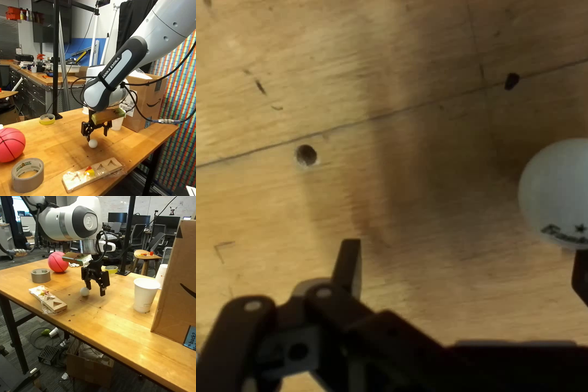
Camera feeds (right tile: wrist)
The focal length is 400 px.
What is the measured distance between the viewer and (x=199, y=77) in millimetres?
170

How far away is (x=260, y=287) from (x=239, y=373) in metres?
0.126

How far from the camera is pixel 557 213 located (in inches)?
5.31

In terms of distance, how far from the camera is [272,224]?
191mm

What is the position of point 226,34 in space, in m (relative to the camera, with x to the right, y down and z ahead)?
(-0.067, -0.066, 0.162)

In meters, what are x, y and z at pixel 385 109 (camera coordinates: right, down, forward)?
(-0.003, -0.036, 0.164)

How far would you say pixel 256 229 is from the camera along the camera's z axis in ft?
0.631

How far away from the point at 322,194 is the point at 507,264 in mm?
90

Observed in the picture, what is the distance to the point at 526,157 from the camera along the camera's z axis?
0.163 metres

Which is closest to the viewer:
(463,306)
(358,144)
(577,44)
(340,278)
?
(340,278)

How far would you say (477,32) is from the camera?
150mm

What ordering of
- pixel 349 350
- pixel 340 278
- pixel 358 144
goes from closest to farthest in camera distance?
pixel 349 350, pixel 340 278, pixel 358 144

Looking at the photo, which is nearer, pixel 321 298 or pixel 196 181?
pixel 321 298

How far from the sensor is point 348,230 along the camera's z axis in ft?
0.610

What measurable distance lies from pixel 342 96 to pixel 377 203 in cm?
4.9

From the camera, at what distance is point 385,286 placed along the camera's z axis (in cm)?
19.4

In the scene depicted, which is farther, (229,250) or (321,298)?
(229,250)

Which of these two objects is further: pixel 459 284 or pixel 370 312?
pixel 459 284

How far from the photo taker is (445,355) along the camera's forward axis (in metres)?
0.083

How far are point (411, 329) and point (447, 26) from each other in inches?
4.42

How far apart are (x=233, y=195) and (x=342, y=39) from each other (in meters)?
0.088

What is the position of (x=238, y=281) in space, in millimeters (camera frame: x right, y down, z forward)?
(-79, 44, 205)

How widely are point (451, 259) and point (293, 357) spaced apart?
0.092 m
